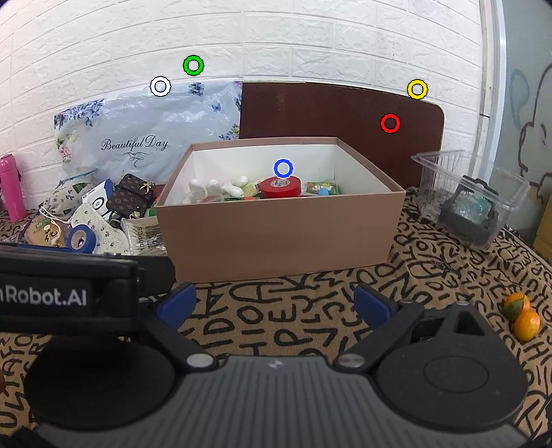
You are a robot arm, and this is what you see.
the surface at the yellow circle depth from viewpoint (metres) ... 0.510
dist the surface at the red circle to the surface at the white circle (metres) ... 0.505
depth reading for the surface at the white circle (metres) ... 0.435
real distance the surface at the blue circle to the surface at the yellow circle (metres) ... 0.407
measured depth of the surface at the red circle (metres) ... 0.507
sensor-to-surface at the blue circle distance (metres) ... 0.523
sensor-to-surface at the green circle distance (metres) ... 0.442
